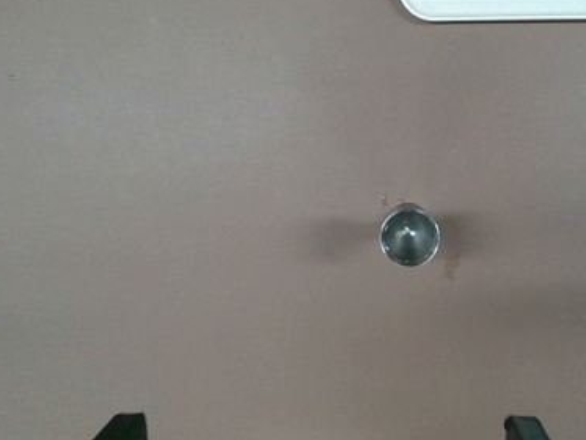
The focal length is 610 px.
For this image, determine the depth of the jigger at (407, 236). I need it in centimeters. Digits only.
55.4
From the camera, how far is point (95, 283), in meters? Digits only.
0.644
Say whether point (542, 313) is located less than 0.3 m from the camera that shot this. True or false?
false
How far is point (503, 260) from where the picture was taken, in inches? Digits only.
22.9
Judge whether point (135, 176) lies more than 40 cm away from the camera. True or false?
true
